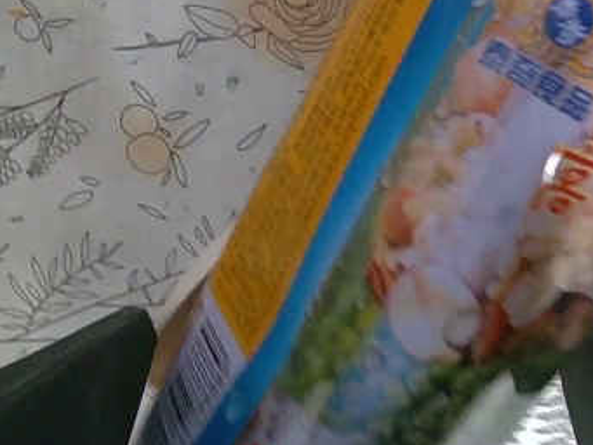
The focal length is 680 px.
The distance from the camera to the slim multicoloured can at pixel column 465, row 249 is 3.4 inches.
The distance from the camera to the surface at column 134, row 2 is 5.8 inches.
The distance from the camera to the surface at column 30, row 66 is 6.1 inches.
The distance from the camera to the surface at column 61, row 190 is 6.5 inches.
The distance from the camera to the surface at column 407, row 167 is 3.5 inches.
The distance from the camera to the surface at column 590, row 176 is 3.2 inches.
